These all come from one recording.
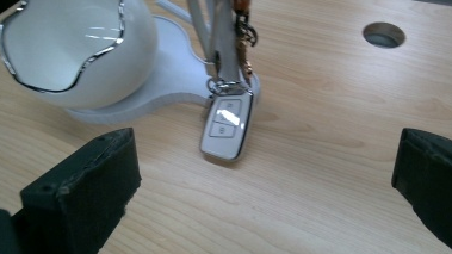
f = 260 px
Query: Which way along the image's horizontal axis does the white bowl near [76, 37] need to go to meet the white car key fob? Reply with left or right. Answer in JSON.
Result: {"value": "right"}
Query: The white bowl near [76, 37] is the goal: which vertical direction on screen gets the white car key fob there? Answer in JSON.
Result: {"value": "up"}
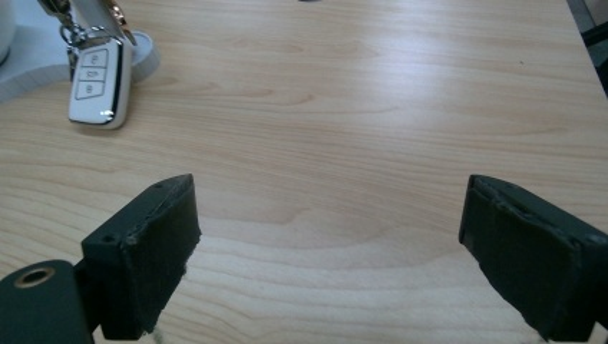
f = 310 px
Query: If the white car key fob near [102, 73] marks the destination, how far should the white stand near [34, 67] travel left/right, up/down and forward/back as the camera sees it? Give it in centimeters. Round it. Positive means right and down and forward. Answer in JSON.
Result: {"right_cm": 8, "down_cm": 2, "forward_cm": -4}
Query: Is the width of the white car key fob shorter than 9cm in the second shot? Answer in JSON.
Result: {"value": true}
